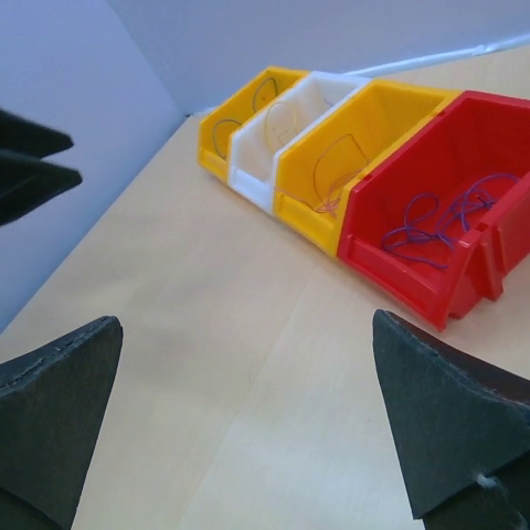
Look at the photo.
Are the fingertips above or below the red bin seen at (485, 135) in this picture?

Below

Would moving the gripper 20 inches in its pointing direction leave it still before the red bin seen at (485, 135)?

No

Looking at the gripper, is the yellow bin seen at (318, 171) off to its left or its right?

Right

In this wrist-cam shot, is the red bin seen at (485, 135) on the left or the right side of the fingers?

Right

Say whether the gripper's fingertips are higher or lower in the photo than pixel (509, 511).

Higher

